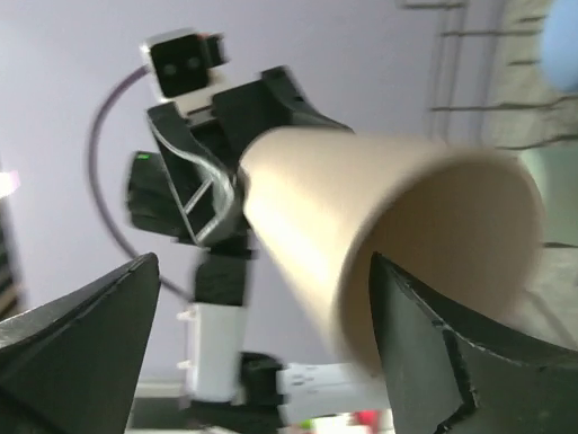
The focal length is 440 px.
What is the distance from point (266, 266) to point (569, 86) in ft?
2.184

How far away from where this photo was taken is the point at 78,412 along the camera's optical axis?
0.295ft

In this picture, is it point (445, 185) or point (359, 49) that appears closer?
point (445, 185)

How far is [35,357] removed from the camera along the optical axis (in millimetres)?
74

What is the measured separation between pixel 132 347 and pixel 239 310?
34.1cm

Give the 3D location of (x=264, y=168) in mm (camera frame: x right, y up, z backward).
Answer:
(-12, 23, -213)

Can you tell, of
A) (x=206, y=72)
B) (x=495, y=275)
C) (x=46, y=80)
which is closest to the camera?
(x=495, y=275)

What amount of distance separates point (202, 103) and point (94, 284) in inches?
9.53

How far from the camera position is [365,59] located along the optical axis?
0.713m

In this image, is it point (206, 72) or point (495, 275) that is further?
point (206, 72)

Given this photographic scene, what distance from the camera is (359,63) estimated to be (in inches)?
28.20

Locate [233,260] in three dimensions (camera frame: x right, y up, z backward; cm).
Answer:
(-5.1, -4.0, -40.9)

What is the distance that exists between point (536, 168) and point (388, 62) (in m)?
0.482

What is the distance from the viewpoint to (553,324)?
1.841 ft

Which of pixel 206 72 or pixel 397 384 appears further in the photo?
pixel 206 72

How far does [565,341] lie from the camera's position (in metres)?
0.538

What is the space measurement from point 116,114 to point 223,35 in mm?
222

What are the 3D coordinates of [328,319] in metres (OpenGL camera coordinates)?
(0.012, -0.032, -0.139)

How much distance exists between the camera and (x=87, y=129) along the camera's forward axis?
2.477 ft

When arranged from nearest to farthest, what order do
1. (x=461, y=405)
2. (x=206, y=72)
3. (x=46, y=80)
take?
(x=461, y=405), (x=206, y=72), (x=46, y=80)

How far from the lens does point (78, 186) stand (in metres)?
0.791

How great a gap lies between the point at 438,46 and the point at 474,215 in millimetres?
611

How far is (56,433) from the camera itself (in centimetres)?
8.2
